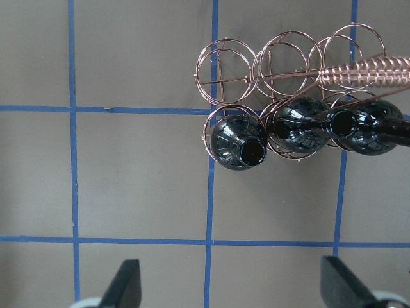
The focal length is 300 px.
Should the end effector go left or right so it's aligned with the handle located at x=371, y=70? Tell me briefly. Should be right.
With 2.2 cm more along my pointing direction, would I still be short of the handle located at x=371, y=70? Yes.
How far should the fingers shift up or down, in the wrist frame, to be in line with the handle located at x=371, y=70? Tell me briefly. Should be 11.2 cm up.
